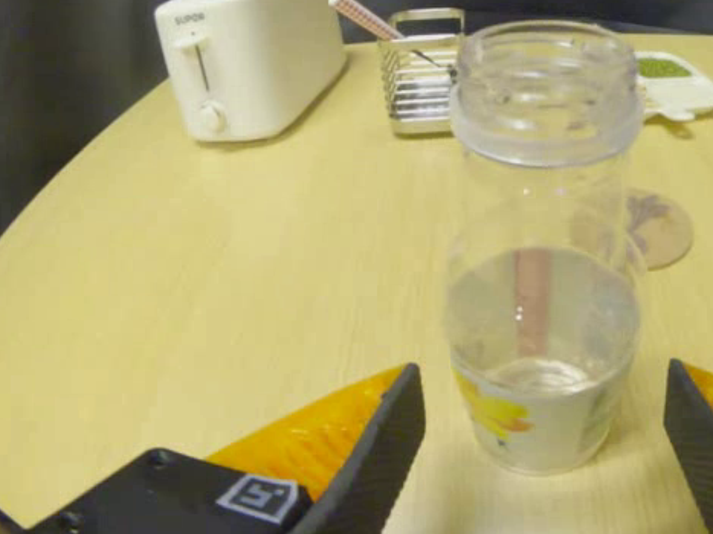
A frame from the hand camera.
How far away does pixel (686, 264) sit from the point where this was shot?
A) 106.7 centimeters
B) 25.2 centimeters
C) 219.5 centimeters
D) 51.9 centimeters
B
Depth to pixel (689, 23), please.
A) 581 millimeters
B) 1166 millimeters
A
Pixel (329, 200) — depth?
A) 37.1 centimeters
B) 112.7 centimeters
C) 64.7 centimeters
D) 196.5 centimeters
A
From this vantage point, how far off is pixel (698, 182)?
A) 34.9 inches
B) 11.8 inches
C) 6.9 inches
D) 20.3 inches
B
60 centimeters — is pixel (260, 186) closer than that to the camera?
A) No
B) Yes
B
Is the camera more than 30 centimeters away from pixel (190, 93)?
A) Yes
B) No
A
